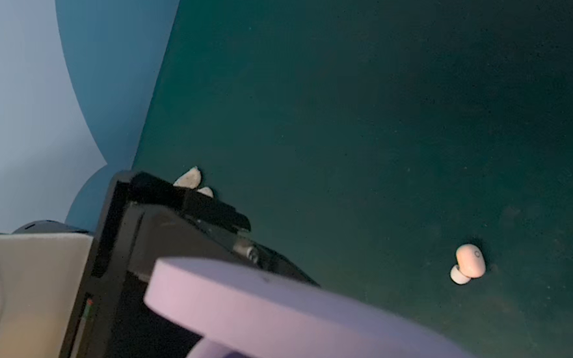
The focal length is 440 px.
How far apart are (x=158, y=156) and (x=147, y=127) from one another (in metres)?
0.058

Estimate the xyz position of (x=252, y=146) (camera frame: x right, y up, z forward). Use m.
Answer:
(-0.044, 0.036, 0.512)

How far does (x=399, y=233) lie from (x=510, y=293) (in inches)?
3.23

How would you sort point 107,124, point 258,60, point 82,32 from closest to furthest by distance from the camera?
point 258,60, point 82,32, point 107,124

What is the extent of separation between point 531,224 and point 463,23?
0.508 ft

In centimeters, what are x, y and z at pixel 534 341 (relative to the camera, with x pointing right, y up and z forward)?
(15.1, -9.6, 33.9)

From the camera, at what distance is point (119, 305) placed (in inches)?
4.82

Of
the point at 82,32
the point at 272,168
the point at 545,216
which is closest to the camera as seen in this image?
the point at 545,216

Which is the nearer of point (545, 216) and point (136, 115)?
point (545, 216)

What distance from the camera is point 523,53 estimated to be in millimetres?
368

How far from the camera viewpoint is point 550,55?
0.358 meters

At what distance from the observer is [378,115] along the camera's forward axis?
0.426m

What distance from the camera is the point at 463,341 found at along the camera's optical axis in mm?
362

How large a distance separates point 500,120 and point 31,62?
21.91 inches

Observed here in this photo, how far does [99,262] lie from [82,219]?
1.992 feet

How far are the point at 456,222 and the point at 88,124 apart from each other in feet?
1.702

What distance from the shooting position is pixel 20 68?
54.3cm

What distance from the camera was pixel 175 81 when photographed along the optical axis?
0.629m

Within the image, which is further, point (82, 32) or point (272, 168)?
point (82, 32)

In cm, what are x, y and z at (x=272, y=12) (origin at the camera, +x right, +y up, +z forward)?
(-2.0, 18.8, 52.7)

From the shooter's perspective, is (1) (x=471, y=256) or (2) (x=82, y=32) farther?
(2) (x=82, y=32)

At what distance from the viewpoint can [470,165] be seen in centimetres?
37.6

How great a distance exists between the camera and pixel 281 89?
0.501 metres
